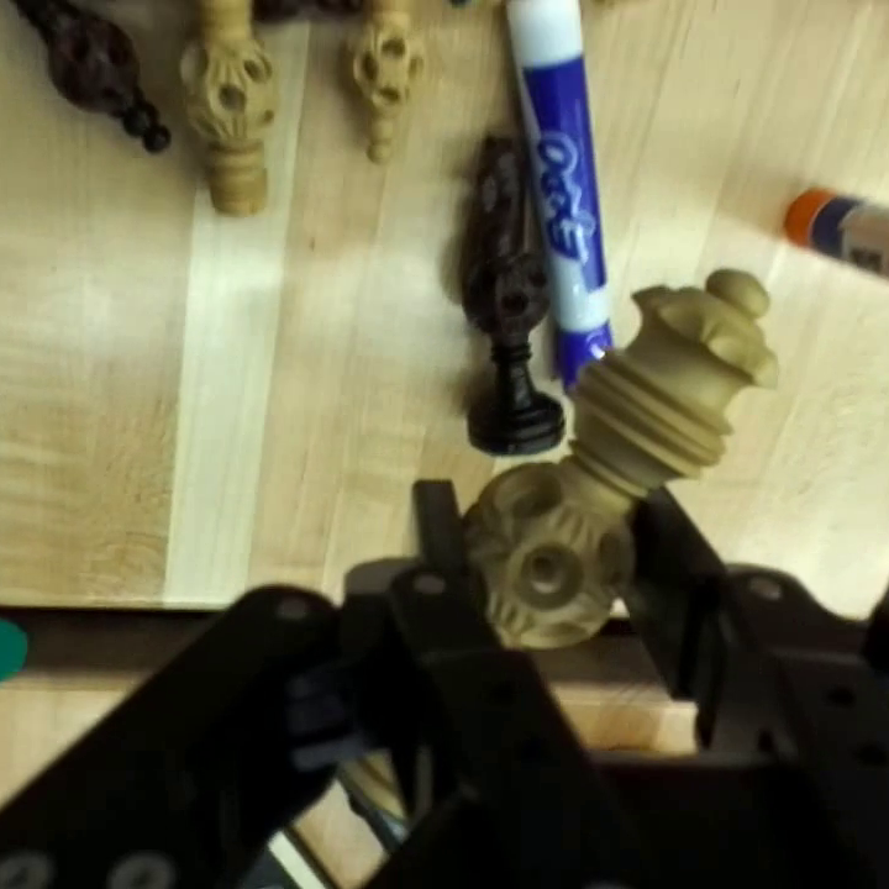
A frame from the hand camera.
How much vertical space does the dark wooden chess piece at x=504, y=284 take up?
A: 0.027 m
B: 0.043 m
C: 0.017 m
A

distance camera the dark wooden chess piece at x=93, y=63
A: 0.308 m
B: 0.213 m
B

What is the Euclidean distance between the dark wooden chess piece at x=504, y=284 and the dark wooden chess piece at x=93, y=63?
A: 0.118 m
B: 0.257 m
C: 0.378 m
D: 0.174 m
A

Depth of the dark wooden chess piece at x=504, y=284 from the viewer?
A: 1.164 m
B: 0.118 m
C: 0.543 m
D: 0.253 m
D

